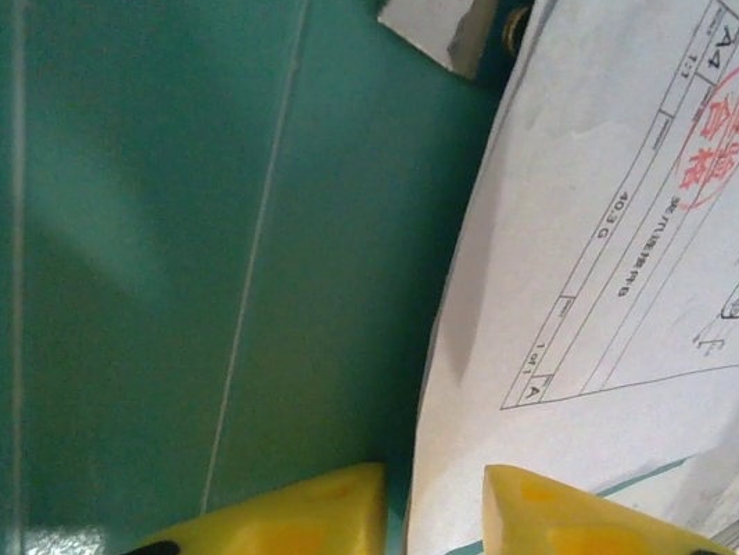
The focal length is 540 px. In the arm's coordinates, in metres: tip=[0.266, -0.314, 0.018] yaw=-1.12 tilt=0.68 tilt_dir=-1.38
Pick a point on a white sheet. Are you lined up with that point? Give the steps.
White sheet: pixel (642, 271)
Going straight down, the gripper lands at: (423, 477)
Gap right in the image: about 0.053 m
Gap up in the image: about 0.023 m
Image right, in the arm's axes = (cos(yaw), sin(yaw)) = (cos(-1.12), sin(-1.12)) = (0.436, -0.900)
Image up, in the arm's axes = (-sin(yaw), cos(yaw)) = (0.900, 0.436)
Move = gap right * image right + gap up * image up = 0.053 * (0.436, -0.900) + 0.023 * (0.900, 0.436) = (0.044, -0.038) m
Goal = tip + move = (0.266, -0.314) + (0.044, -0.038) = (0.310, -0.352) m
Length of the move = sqrt(0.044^2 + (-0.038)^2) = 0.058 m
Lined up (within 0.02 m)? 0.058 >= 0.02, so no
